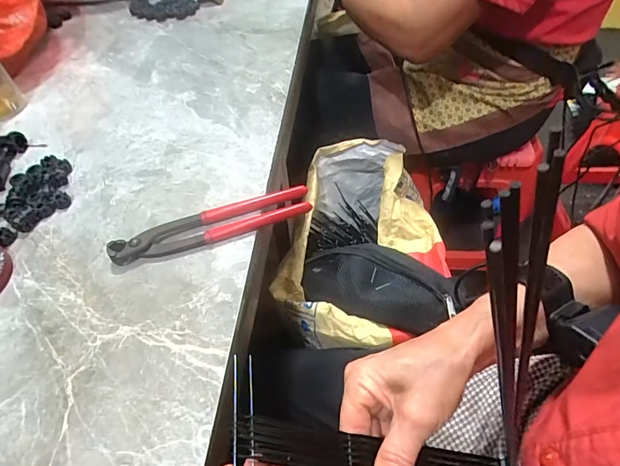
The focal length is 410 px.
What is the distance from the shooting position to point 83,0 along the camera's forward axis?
0.740 meters

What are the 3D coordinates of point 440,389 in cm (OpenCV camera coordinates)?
(8.6, 10.3, 26.8)

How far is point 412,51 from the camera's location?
0.588 metres

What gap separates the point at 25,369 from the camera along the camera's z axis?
1.113 feet

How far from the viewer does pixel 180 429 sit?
0.997ft

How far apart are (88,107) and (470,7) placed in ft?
1.780

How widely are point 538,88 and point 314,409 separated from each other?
0.647 m

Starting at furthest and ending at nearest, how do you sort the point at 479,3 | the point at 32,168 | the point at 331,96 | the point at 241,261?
the point at 331,96 > the point at 479,3 > the point at 32,168 > the point at 241,261

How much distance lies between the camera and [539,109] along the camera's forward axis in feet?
2.437

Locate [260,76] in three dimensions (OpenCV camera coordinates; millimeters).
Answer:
(-70, -222, 577)

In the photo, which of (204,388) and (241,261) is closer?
(204,388)

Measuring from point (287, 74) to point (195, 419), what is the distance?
1.487 ft

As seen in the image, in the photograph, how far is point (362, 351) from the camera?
58.4 centimetres

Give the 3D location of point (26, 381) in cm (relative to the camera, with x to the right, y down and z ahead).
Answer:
(-23.1, 12.1, 33.2)

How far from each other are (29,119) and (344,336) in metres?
0.527

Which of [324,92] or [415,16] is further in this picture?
[324,92]

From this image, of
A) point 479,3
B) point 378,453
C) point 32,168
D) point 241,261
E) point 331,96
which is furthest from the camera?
point 331,96

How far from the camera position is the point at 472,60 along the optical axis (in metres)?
0.739

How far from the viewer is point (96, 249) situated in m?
0.412

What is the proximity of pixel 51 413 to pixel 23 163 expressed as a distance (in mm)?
319

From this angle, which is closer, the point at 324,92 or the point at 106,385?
the point at 106,385

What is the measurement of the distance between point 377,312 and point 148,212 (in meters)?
0.346

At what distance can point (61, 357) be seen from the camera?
34.4 cm
